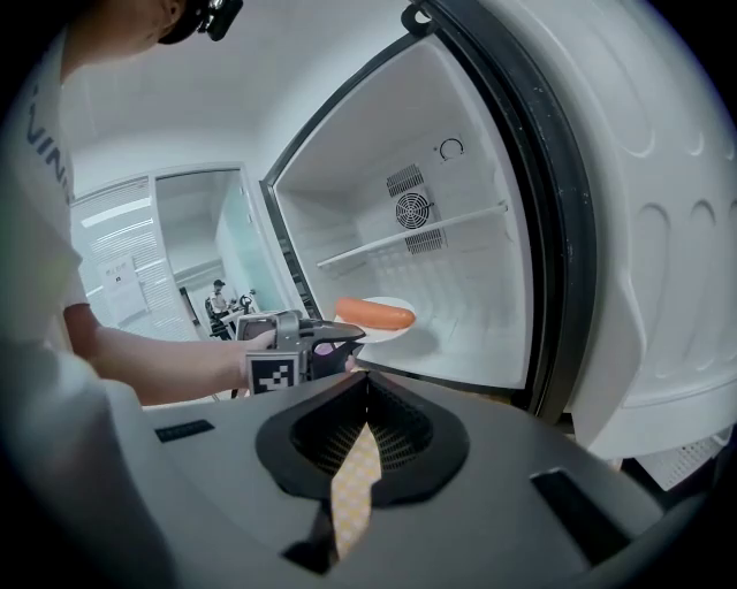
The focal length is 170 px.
Operator: For my depth test, please say which of the sausage seen at <371, 312> and the surface at <291, 285> is the farther object.
Robot: The farther one is the surface at <291, 285>.
Operator: For my depth test, please say which of the plate seen at <381, 335> and the surface at <337, 360> is the farther object.
Robot: The farther one is the plate seen at <381, 335>.
Operator: For my depth test, please say which of the surface at <234, 265> and the surface at <257, 260> is the farther object.
Robot: The farther one is the surface at <234, 265>.
Operator: For my depth test, please say which of the surface at <214, 227> and the surface at <275, 289> is the farther object.
Robot: The farther one is the surface at <214, 227>.
